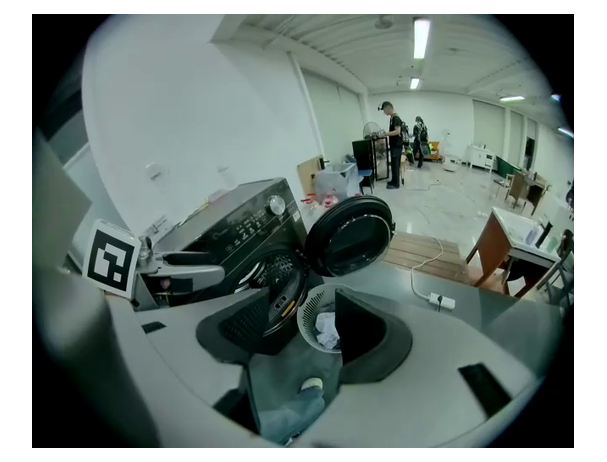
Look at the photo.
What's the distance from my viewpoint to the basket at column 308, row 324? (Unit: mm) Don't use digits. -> Six hundred thirty millimetres
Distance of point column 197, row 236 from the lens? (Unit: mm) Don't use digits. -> Two hundred sixty-three millimetres
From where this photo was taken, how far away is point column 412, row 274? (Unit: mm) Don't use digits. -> Seven hundred sixty millimetres
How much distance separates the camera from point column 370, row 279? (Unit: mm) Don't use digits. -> Eight hundred sixty-seven millimetres
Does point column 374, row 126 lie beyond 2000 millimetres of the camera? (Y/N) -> Y
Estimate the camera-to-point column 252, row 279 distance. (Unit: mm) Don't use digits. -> Eight hundred ninety-five millimetres
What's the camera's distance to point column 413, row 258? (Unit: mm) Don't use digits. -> Nine hundred forty-two millimetres
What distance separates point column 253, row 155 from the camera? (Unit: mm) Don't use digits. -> One thousand eighty-six millimetres
